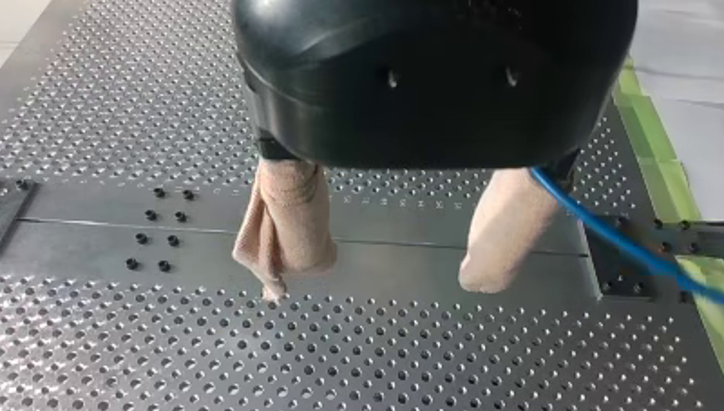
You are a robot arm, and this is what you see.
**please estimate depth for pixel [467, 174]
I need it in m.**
about 0.632 m

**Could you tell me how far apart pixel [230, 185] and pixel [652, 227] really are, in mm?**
about 459 mm

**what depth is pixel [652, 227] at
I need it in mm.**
about 587 mm

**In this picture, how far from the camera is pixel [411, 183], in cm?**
about 61.9 cm

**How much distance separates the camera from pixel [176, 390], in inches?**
about 18.0 in

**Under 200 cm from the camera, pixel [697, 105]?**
yes

